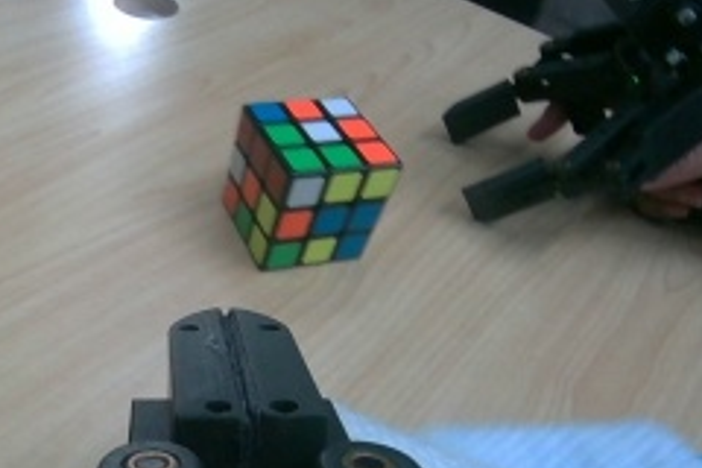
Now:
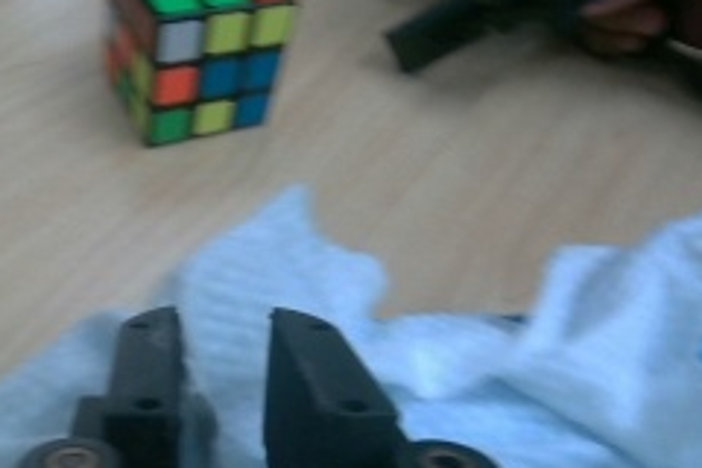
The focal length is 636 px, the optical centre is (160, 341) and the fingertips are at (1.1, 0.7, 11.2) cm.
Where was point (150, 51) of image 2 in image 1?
[276, 196]
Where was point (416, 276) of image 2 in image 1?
[497, 402]
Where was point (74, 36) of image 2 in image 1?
[198, 170]
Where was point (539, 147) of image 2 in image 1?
[599, 296]
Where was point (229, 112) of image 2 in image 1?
[332, 247]
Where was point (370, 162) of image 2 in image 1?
[451, 298]
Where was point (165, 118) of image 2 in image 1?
[279, 249]
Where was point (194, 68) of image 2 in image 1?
[311, 212]
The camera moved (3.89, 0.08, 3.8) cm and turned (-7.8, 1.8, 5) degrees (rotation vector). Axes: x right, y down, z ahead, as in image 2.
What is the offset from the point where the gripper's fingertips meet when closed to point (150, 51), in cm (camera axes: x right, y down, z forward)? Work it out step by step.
In image 1: (276, 196)
Lens distortion: small
Corrected for the turn = (276, 196) rotated by (7.8, -1.8, -5) degrees = (243, 93)
Disparity in x = 243 − 150 = 93 px
Pixels from centre = 243 − 160 = 83 px
Depth = (focal length × move right − pixels from centre × move ahead) ÷ disparity = (636 × 3.89 − 83 × 3.8) ÷ 93 = (2474.04 − 315.4) ÷ 93 = 2158.64 ÷ 93 = 23.2 cm
Right of the camera = (x − centre x) × depth ÷ focal length = (150 − 160) × 23.2 ÷ 636 = -0.4 cm
Down from the camera = (y − centre y) × depth ÷ focal length = (51 − 341) × 23.2 ÷ 636 = -10.6 cm
From the fingertips = (right, down, depth) − fingertips = (-0.4, -10.6, 23.2) − (1.1, 0.7, 11.2) = (-1.5, -11.3, 12.0) cm
Between the fingers? no
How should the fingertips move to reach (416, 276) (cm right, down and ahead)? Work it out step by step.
In image 1: (497, 402)
Lens distortion: small
Corrected for the turn = (497, 402) rotated by (7.8, -1.8, -5) degrees = (472, 287)
Disparity in x = 472 − 416 = 56 px
Pixels from centre = 472 − 160 = 312 px
Depth = (focal length × move right − pixels from centre × move ahead) ÷ disparity = (636 × 3.89 − 312 × 3.8) ÷ 56 = (2474.04 − 1185.6) ÷ 56 = 1288.44 ÷ 56 = 23.0 cm
Right of the camera = (x − centre x) × depth ÷ focal length = (416 − 160) × 23.0 ÷ 636 = 9.3 cm
Down from the camera = (y − centre y) × depth ÷ focal length = (276 − 341) × 23.0 ÷ 636 = -2.4 cm
From the fingertips = (right, down, depth) − fingertips = (9.3, -2.4, 23.0) − (1.1, 0.7, 11.2) = (8.2, -3.1, 11.8) cm
Between the fingers? no
